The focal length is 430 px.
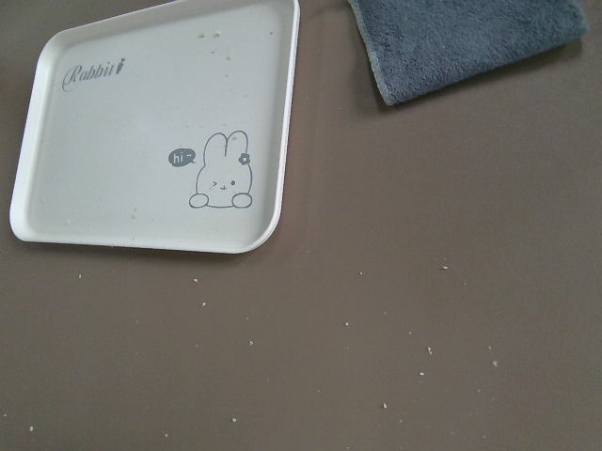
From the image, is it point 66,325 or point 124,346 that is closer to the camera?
point 124,346

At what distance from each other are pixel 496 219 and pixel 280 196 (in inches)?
5.61

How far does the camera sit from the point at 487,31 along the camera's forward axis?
27.0 cm

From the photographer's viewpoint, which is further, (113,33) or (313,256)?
(113,33)

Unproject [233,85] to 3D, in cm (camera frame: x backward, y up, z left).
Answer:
(-35.7, 11.4, 5.6)

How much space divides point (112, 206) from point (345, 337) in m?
0.245

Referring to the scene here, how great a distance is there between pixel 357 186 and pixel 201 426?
0.208 metres

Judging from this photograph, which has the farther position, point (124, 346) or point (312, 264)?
point (124, 346)

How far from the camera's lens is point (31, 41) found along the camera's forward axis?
1.628ft

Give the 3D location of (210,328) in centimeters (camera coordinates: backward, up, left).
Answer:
(-33.1, -7.9, 7.0)

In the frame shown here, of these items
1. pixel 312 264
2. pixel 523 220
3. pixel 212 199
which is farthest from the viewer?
pixel 212 199

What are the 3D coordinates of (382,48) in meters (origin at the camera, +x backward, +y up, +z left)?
(-0.297, 0.120, -0.055)

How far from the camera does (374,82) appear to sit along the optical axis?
306 mm

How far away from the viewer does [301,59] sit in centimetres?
33.5

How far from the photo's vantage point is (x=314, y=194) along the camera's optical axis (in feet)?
1.023

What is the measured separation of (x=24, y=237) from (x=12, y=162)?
0.345 ft

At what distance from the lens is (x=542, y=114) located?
25.7 centimetres

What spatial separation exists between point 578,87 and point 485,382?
0.179 meters

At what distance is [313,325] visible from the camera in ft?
0.972

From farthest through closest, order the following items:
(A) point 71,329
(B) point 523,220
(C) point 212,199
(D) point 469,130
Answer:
1. (A) point 71,329
2. (C) point 212,199
3. (D) point 469,130
4. (B) point 523,220

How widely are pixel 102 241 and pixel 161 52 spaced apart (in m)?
0.181

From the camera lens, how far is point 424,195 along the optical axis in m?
0.279

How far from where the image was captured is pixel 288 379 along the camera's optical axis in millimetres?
297
